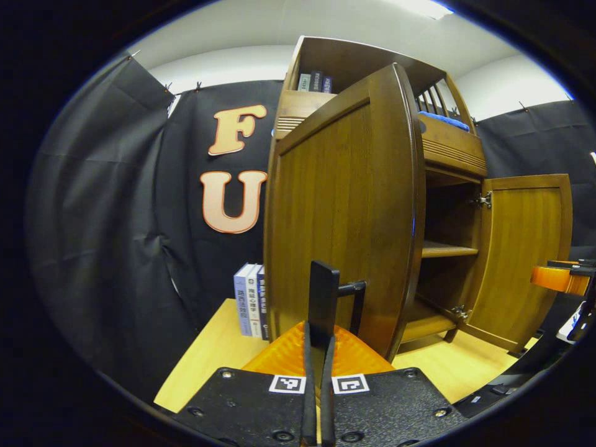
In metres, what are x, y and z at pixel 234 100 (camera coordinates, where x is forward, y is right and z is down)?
(0.851, -0.371, -0.759)

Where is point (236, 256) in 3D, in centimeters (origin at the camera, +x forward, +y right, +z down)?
(89.8, -29.5, 17.2)

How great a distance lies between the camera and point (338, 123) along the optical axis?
0.17m

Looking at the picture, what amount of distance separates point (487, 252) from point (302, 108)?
23.74 inches

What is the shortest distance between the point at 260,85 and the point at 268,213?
101.1 centimetres

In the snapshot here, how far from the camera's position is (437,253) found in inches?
14.72

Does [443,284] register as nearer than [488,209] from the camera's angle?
No

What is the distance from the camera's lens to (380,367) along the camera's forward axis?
0.06m

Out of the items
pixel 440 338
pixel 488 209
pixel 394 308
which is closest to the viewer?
pixel 394 308

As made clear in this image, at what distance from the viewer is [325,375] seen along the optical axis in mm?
63

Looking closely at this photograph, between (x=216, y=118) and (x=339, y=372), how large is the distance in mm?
1144

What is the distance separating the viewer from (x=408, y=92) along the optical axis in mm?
95

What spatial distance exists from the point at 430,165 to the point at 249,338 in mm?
761

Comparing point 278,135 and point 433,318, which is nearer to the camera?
point 278,135

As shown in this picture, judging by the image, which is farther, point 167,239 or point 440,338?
point 167,239

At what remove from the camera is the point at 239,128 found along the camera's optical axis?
2.773 feet

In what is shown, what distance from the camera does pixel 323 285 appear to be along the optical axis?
0.363ft

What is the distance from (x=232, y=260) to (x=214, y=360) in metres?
0.57

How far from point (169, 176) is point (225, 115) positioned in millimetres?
448

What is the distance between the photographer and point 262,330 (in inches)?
21.69

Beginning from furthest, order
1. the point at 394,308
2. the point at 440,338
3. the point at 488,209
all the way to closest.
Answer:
the point at 440,338, the point at 488,209, the point at 394,308

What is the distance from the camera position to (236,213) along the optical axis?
86.7 cm

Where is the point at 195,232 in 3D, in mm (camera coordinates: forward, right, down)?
(893, -508, 48)
